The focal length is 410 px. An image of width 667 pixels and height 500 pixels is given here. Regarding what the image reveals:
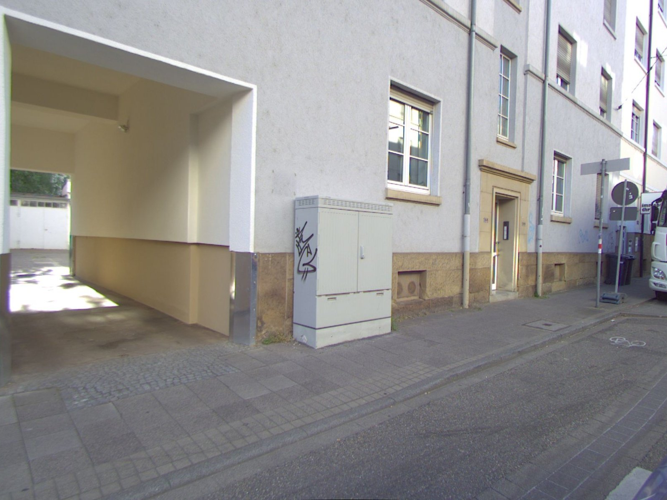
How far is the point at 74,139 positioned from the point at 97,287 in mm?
5250

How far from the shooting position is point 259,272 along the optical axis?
511cm

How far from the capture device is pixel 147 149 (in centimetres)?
770

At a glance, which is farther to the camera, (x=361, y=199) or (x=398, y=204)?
(x=398, y=204)

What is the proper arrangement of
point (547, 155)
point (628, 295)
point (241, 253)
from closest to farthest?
1. point (241, 253)
2. point (628, 295)
3. point (547, 155)

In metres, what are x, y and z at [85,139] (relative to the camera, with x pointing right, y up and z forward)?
(-6.71, 2.89, 11.54)

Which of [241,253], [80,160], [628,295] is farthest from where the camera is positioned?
[80,160]

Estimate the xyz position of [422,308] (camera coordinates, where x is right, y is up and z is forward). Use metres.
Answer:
(1.62, -1.01, 7.37)

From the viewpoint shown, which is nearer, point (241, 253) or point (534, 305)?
point (241, 253)

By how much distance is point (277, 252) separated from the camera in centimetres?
535

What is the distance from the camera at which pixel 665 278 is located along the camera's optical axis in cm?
1034

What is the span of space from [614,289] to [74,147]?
16670 millimetres

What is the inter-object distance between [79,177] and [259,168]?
376 inches

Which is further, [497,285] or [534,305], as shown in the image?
[497,285]

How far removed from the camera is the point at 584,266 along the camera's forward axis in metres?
12.8

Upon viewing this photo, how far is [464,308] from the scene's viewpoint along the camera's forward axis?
7.98 meters

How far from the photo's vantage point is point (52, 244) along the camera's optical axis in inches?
993

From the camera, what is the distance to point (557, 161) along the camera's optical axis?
38.2 ft

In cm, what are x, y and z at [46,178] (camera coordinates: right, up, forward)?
(-2538, 608, 3791)

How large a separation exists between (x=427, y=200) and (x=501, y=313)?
2.45 meters

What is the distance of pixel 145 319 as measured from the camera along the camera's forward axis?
21.5 feet

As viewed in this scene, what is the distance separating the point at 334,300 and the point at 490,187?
5237 mm

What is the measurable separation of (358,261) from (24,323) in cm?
487
